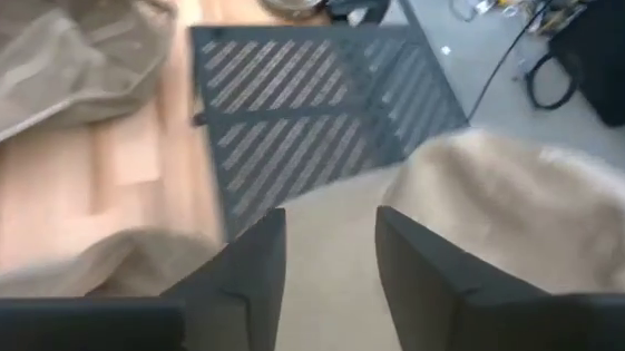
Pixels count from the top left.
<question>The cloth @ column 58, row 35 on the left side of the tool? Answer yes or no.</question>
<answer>Yes</answer>
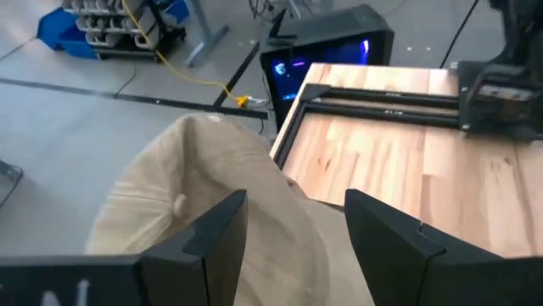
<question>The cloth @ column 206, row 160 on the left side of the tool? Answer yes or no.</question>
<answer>Yes</answer>
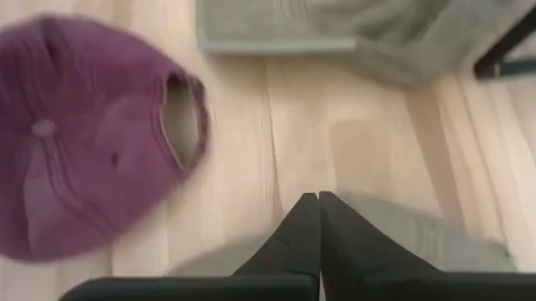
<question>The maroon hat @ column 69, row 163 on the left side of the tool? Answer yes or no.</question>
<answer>Yes</answer>
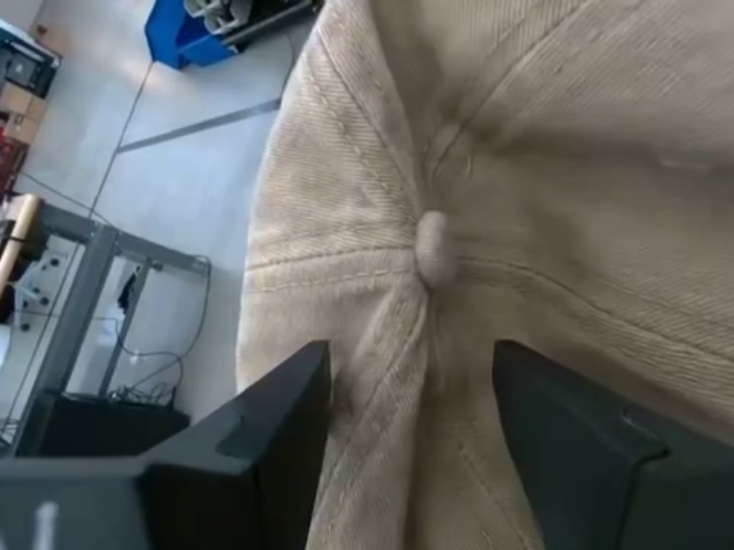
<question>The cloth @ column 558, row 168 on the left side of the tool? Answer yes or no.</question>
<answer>No</answer>
